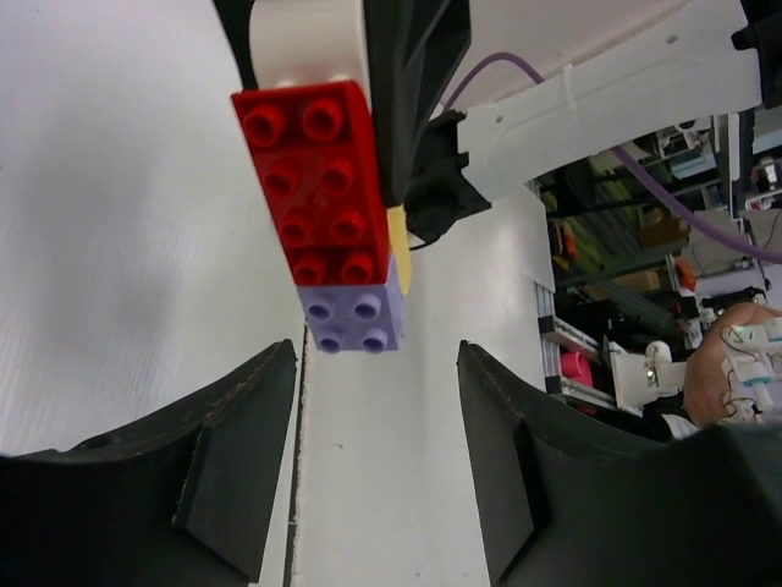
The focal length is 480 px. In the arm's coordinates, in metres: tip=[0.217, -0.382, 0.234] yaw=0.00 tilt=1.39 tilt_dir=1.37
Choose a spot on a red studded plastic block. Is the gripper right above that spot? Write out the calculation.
Red studded plastic block: at (308, 133)
Going straight down, the gripper lands at: (109, 432)
Gap right in the picture: about -0.048 m (measured parallel to the ground, though from here the point appears right of the landing spot)
Gap up in the picture: about 0.040 m
Picture right, in the arm's axes = (cos(yaw), sin(yaw)) = (cos(0.00), sin(0.00)) = (1.000, 0.000)
Picture up, in the arm's axes = (-sin(yaw), cos(yaw)) = (0.000, 1.000)
Move = gap right * picture right + gap up * picture up = -0.048 * (1.000, 0.000) + 0.040 * (0.000, 1.000) = (-0.048, 0.040) m
Target = tip + move = (0.217, -0.382) + (-0.048, 0.040) = (0.169, -0.342) m
Length of the move = sqrt((-0.048)^2 + 0.040^2) = 0.062 m
Lined up (within 0.02 m)? 0.062 >= 0.02, so no
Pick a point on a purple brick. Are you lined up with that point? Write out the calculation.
Purple brick: at (348, 317)
Going straight down, the gripper lands at: (109, 432)
Gap right in the picture: about -0.001 m
Gap up in the picture: about 0.015 m
Picture right, in the arm's axes = (cos(yaw), sin(yaw)) = (cos(0.00), sin(0.00)) = (1.000, 0.000)
Picture up, in the arm's axes = (-sin(yaw), cos(yaw)) = (0.000, 1.000)
Move = gap right * picture right + gap up * picture up = -0.001 * (1.000, 0.000) + 0.015 * (0.000, 1.000) = (-0.001, 0.015) m
Target = tip + move = (0.217, -0.382) + (-0.001, 0.015) = (0.216, -0.367) m
Length of the move = sqrt((-0.001)^2 + 0.015^2) = 0.015 m
Lined up (within 0.02 m)? 0.015 < 0.02, so yes
